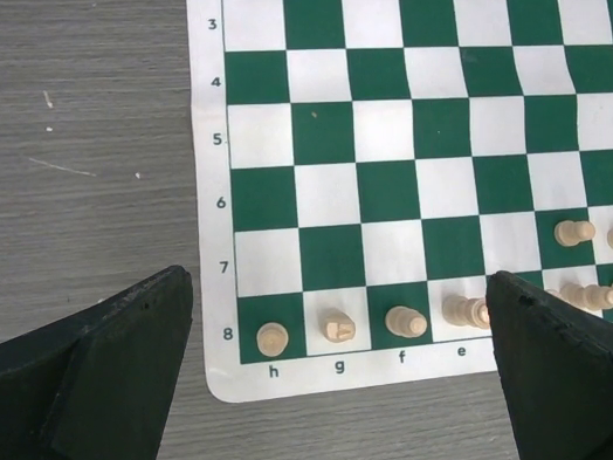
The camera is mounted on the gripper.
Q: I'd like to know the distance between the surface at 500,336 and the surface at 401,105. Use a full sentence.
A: The distance of the surface at 500,336 from the surface at 401,105 is about 20.5 centimetres.
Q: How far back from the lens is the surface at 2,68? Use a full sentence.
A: The camera depth at the surface at 2,68 is 29.8 centimetres.
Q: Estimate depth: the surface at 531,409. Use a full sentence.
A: In this image, the depth of the surface at 531,409 is roughly 11.0 centimetres.
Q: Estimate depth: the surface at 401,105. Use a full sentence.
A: The distance between the lens and the surface at 401,105 is 30.7 centimetres.
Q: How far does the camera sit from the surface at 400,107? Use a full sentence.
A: The photo places the surface at 400,107 at a depth of 30.7 centimetres.
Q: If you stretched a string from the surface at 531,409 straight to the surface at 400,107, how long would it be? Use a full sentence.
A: The vector from the surface at 531,409 to the surface at 400,107 has a length of 22.9 centimetres.
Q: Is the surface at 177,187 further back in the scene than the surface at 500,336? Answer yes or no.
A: Yes
